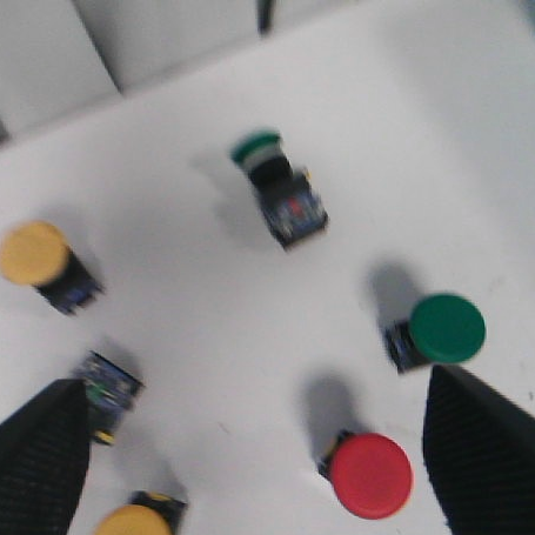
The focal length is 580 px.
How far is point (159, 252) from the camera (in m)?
0.403
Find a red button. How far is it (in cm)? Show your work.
Position in the image: (369, 469)
Endpoints: (329, 476), (412, 476)
Span in pixels = 412 - 329 = 83 px
True span ≈ 4.0 cm
Distance from the camera = focal length * true span / span in pixels = 580 * 4.0 / 83 = 28.0 cm
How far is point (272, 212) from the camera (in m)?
0.378
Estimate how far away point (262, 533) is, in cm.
34.7
